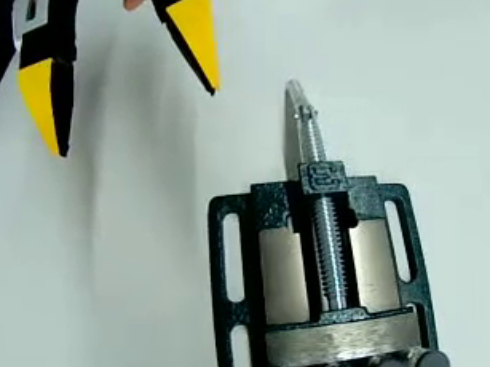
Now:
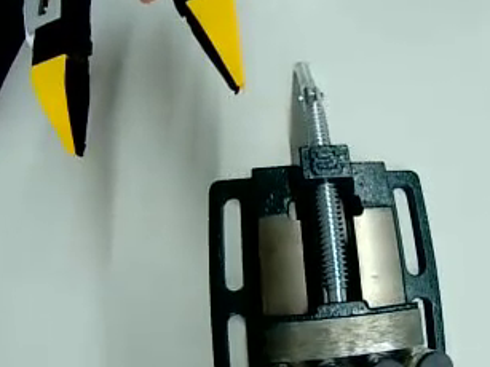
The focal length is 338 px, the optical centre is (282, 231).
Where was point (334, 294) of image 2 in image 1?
[334, 302]
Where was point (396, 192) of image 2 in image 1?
[387, 204]
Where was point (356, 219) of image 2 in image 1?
[352, 231]
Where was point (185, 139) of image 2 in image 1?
[182, 155]
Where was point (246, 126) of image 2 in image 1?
[241, 143]
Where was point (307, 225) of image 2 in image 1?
[306, 238]
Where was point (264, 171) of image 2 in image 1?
[262, 187]
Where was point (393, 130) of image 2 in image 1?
[382, 144]
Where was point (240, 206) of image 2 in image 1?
[238, 220]
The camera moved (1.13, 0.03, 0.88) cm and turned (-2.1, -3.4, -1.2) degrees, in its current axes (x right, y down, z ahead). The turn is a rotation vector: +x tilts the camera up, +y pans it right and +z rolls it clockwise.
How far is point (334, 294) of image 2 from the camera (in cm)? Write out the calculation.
Match in image 1: (334, 302)
Lens distortion: small
With the camera's turn undone = (334, 302) rotated by (2.1, 3.4, 1.2) degrees = (353, 291)
Disparity in x = 353 - 334 = 19 px
Pixels from centre = 353 - 282 = 71 px
Depth = (focal length × move right - pixels from centre × move ahead) / disparity = (338 × 1.13 - 71 × 0.88) / 19 = (381.94 - 62.48) / 19 = 319.46 / 19 = 16.8 cm
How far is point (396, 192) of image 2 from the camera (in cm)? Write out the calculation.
Match in image 1: (387, 204)
Lens distortion: too large to triangulate
Depth ≈ 21.3 cm
